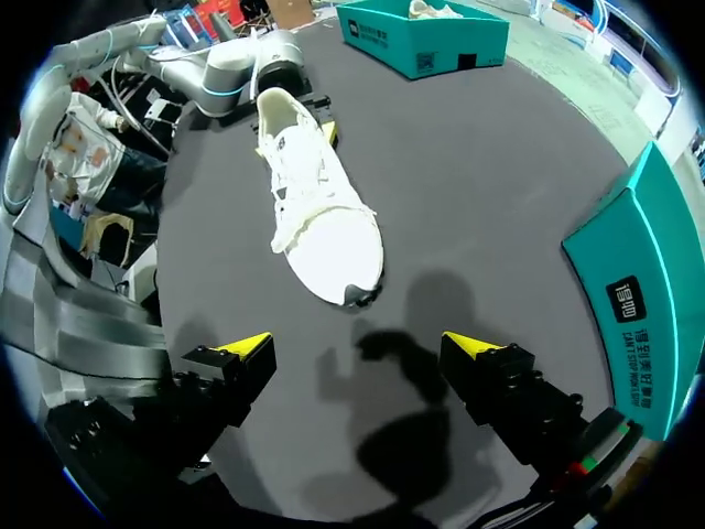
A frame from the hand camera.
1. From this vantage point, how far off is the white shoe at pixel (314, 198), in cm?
Depth: 21.9 centimeters.
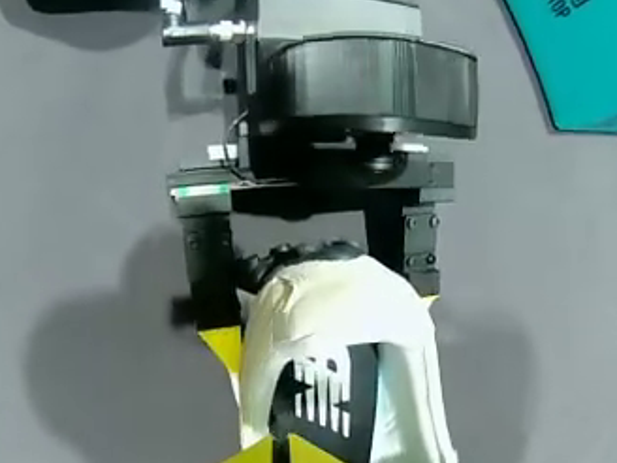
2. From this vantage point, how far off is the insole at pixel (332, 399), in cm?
Depth: 18.6 centimeters.
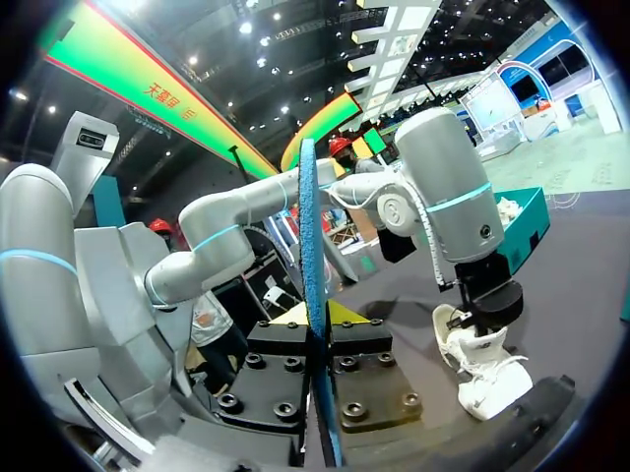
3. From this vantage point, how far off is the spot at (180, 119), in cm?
Depth: 431.4 centimeters.
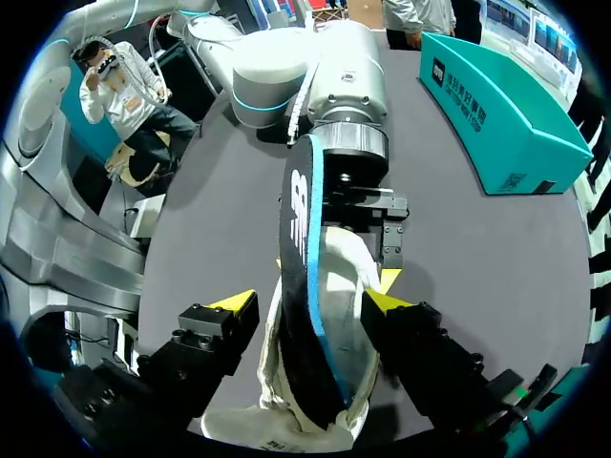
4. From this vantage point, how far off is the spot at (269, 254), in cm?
Depth: 26.1 centimeters.
